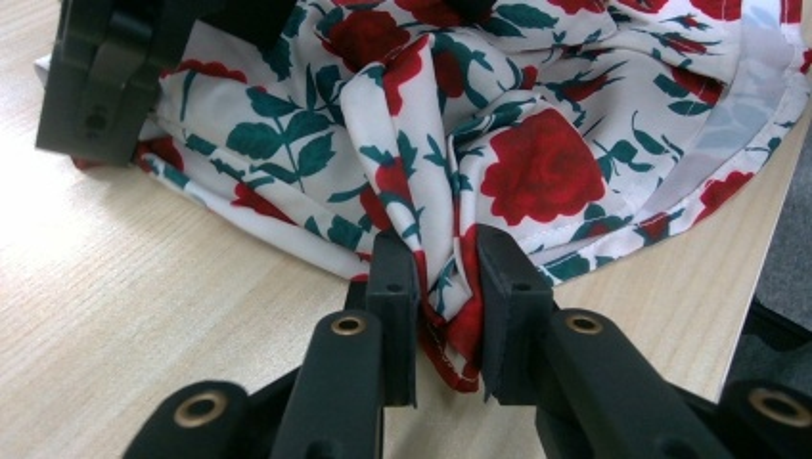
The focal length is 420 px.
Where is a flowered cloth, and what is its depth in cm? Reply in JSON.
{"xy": [586, 119], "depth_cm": 14.5}
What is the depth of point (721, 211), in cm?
11.8
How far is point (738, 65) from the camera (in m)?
0.168
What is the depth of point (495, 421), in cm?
9.3
